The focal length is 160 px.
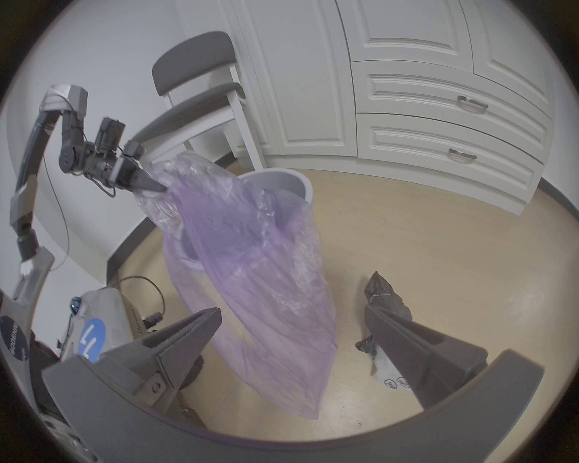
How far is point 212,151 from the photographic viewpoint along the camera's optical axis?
1.025 meters

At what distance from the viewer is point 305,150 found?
69.3cm

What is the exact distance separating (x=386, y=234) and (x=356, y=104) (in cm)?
45.5

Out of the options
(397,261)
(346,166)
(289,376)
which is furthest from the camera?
(346,166)

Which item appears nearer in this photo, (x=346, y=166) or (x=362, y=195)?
(x=362, y=195)

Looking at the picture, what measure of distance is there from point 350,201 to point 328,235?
18.0cm

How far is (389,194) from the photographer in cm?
51.6

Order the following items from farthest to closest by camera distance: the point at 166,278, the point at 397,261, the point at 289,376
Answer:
the point at 166,278, the point at 397,261, the point at 289,376

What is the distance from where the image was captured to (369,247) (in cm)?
39.0

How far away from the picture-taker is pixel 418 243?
354 millimetres

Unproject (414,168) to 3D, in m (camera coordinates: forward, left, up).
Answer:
(0.479, -0.482, 0.247)

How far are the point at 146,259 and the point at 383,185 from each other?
3.774 ft

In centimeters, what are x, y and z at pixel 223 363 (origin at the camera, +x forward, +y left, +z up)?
(27.0, 14.7, -29.6)

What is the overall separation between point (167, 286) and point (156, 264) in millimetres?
199

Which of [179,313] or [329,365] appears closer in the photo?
[329,365]

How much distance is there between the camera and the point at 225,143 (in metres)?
1.095

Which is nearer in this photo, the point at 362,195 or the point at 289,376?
the point at 289,376

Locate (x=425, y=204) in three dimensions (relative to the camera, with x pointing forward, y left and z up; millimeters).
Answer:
(437, -479, 97)

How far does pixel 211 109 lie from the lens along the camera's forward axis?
0.325m

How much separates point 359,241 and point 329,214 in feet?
0.470

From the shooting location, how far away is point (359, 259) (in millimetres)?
375

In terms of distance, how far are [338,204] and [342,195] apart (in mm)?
61

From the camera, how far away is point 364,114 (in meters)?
0.442
